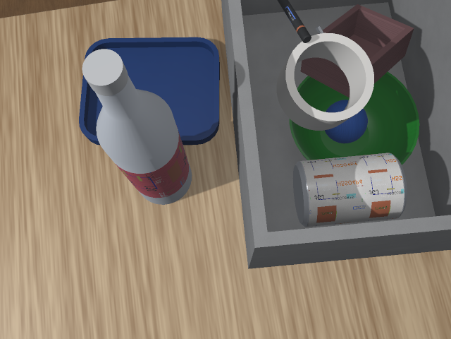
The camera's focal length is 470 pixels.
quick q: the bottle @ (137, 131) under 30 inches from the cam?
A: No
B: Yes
B

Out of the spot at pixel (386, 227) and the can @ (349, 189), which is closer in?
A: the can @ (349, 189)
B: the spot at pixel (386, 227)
B

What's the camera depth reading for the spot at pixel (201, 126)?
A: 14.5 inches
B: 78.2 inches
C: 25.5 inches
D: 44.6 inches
C

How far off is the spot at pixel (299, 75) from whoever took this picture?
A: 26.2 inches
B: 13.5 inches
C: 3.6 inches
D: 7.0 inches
A

